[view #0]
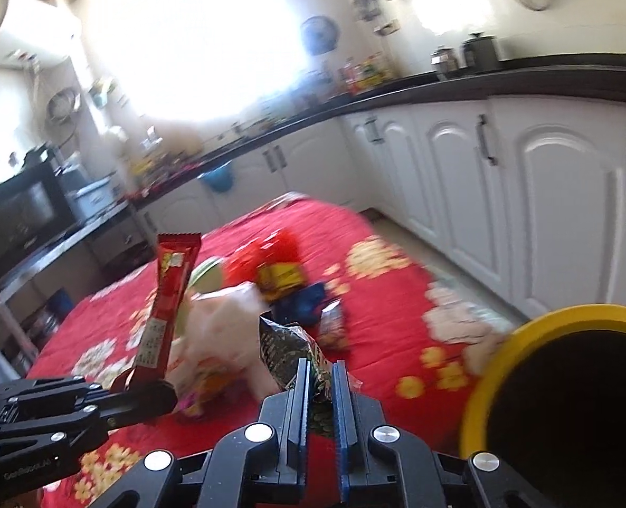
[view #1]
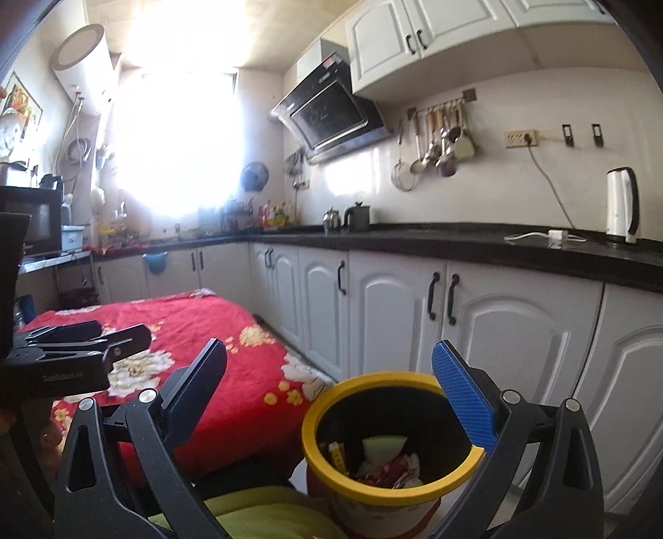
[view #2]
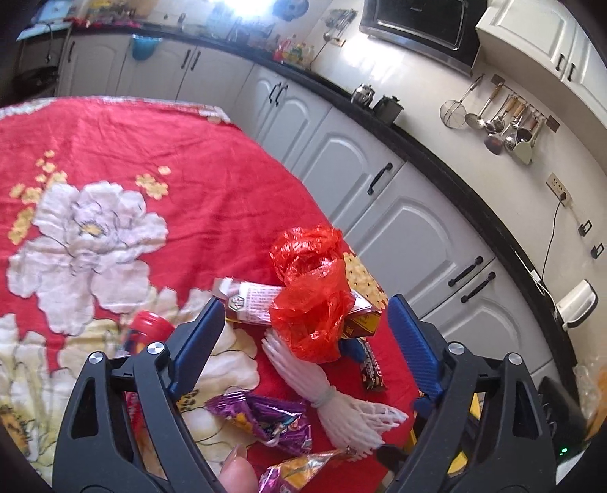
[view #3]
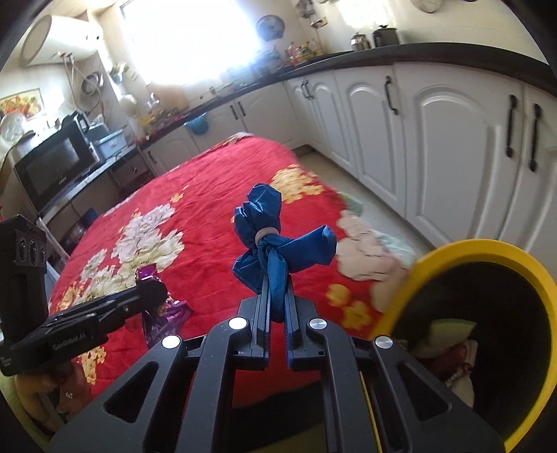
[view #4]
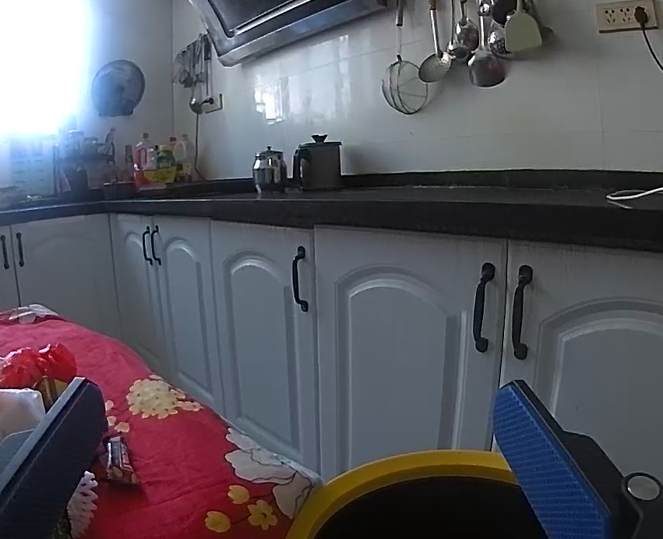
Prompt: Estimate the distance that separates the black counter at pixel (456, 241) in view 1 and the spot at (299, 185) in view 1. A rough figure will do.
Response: 199 cm.

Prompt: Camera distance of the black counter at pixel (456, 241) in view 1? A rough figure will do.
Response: 52 cm.

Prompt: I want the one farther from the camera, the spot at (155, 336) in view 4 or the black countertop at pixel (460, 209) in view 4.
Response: The spot at (155, 336) in view 4.

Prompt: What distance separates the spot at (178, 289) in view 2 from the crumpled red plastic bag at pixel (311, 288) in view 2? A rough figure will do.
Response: 11 cm.

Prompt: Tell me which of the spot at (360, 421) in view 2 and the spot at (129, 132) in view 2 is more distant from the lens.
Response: The spot at (129, 132) in view 2.

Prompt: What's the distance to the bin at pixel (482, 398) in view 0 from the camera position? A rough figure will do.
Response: 23 cm.

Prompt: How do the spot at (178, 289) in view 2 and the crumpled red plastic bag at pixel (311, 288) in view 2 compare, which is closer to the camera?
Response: The crumpled red plastic bag at pixel (311, 288) in view 2.

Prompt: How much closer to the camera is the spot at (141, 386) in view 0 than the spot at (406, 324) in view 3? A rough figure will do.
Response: 5 cm.

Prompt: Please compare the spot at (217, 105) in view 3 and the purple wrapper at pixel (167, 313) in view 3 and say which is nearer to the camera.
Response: The purple wrapper at pixel (167, 313) in view 3.

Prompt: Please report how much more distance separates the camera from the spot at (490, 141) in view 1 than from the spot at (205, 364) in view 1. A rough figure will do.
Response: 75 cm.

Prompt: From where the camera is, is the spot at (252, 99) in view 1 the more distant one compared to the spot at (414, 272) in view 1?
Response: Yes.

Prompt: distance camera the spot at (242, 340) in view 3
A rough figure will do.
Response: 7 cm.

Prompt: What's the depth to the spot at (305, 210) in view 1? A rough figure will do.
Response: 222 cm.

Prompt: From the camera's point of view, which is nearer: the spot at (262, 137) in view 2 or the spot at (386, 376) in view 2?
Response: The spot at (386, 376) in view 2.

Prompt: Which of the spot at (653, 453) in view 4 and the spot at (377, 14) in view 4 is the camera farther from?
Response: The spot at (377, 14) in view 4.

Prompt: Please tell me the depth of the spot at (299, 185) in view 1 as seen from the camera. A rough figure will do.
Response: 228 cm.

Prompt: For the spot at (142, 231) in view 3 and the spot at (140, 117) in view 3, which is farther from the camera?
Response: The spot at (140, 117) in view 3.

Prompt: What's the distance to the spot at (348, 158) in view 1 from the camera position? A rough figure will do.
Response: 166 cm.

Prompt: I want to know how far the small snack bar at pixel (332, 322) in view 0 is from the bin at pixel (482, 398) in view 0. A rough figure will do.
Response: 16 cm.

